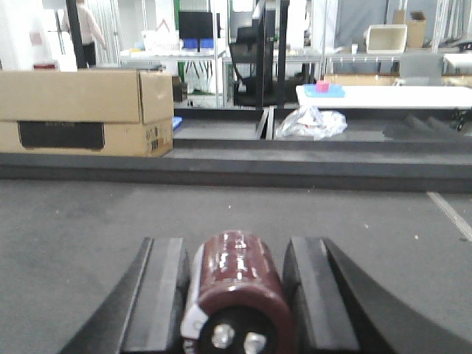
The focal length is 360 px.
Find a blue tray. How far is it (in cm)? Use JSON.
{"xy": [335, 91], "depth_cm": 214.1}
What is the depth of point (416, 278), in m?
0.617
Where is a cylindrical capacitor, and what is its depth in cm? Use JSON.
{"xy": [236, 290], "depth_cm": 8.5}
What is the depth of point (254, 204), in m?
0.859
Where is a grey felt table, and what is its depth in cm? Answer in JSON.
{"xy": [88, 228], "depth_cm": 77.5}
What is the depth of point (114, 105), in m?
0.934
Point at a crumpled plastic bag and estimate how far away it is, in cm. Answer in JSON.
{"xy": [310, 122], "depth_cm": 158.6}
